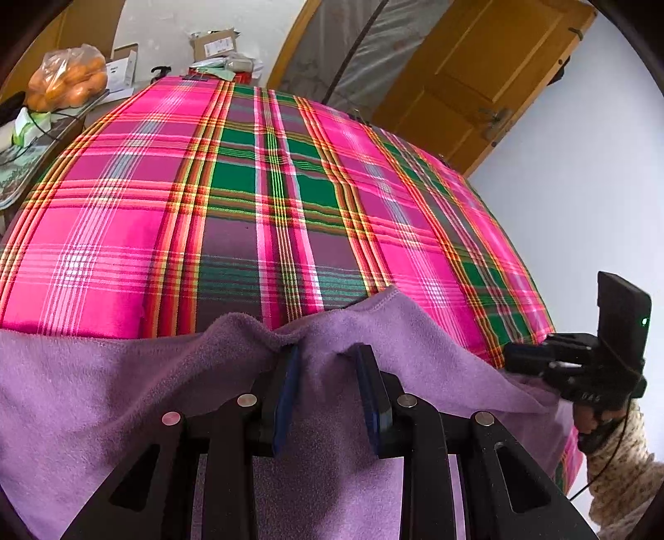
How far is the purple fleece garment at 124,394 to the surface at 257,131? Measure in mm. Answer in a sentence. Answer: Going straight from the purple fleece garment at 124,394 to the surface at 257,131 covers 282 mm.
How far is the surface at 515,217 to the surface at 228,341? Measure in mm. Answer in a sentence. Answer: Going straight from the surface at 515,217 to the surface at 228,341 covers 1270 mm.
How far is the surface at 502,305 to the surface at 180,344? Measure in mm. Answer in a sentence. Answer: Going straight from the surface at 502,305 to the surface at 180,344 covers 338 mm.
How far is the surface at 519,140 to the surface at 461,173? Measure in mm. Answer in a sentence. Answer: Going straight from the surface at 519,140 to the surface at 461,173 covers 432 mm.
From this vantage point, how far off is the surface at 228,341? Measure in mm. Answer in a sentence. Answer: From where the picture was taken, the surface at 228,341 is about 109 mm away.
